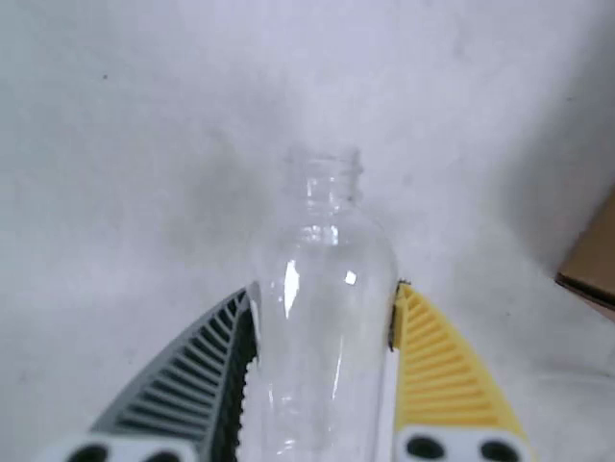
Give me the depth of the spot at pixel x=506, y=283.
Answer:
15 centimetres
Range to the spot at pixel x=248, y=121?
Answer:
14 centimetres
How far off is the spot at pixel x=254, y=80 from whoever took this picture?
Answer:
14 centimetres
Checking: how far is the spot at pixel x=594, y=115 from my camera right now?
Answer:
14 centimetres
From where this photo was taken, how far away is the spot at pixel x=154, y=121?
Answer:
14 centimetres
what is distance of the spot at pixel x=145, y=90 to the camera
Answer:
14 centimetres
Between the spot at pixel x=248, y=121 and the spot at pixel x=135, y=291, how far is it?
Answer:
7 centimetres
